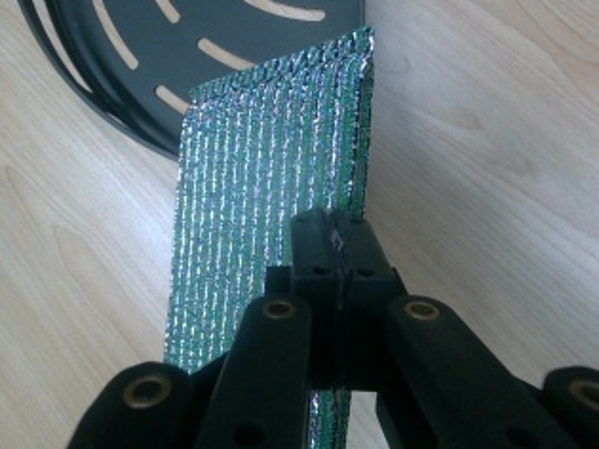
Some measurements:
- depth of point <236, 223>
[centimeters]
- Approximately 16 centimeters.
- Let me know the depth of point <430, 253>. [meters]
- Approximately 0.22 meters.
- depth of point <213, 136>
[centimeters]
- Approximately 17 centimeters.
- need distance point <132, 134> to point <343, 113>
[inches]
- Approximately 6 inches.
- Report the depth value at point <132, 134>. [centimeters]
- Approximately 24 centimeters.
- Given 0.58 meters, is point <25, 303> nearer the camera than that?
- Yep.
